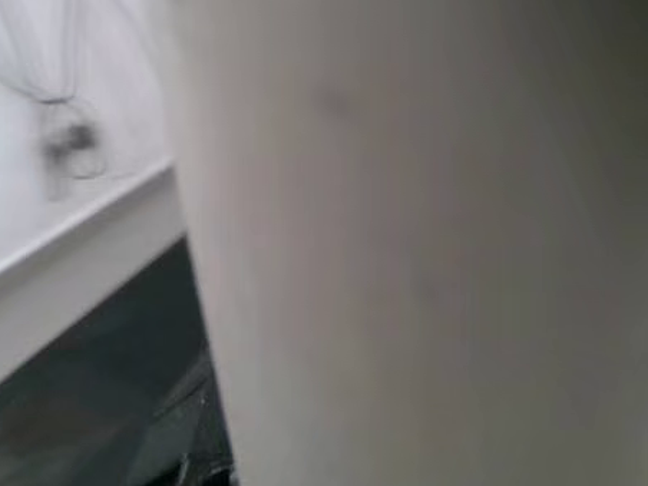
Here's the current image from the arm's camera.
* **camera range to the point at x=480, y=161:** 4.2 cm.
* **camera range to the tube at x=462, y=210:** 4.4 cm.
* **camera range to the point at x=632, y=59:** 3.8 cm.
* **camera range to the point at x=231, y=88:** 4.5 cm.
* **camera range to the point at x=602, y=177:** 4.1 cm.
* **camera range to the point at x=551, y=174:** 4.2 cm.
